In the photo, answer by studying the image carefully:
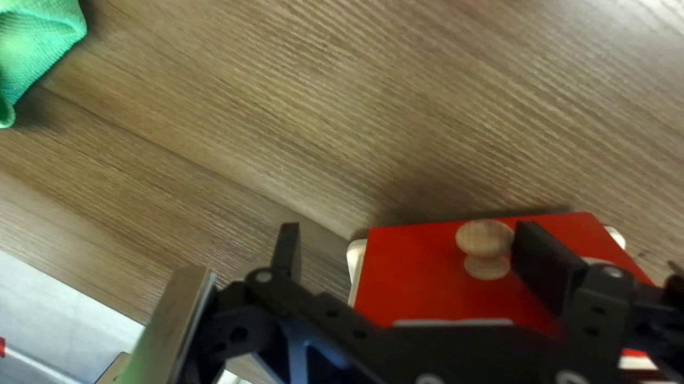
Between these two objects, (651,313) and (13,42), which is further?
(13,42)

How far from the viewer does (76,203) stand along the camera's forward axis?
27.7cm

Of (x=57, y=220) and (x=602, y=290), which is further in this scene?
(x=57, y=220)

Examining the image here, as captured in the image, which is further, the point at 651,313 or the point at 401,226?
the point at 401,226

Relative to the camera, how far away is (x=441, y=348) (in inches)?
3.47

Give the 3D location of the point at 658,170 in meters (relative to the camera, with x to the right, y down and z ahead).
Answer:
(0.156, -0.011, 0.195)

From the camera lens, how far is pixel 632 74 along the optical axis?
180mm

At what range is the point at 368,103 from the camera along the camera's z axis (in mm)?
209

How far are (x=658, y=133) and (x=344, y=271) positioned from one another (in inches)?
7.24

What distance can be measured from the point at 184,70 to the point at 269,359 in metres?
0.174

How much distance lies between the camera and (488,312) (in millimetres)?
151

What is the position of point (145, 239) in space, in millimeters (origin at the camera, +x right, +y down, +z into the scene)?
(-142, 32, 280)

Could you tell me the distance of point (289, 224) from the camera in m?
0.151

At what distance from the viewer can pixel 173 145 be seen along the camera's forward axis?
24.3 cm

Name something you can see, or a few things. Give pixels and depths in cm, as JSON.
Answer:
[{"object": "knob", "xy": [484, 238], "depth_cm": 17.9}]

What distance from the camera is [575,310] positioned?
9.2 centimetres

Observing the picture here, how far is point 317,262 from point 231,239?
60 mm

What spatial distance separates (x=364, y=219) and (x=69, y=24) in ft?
0.620
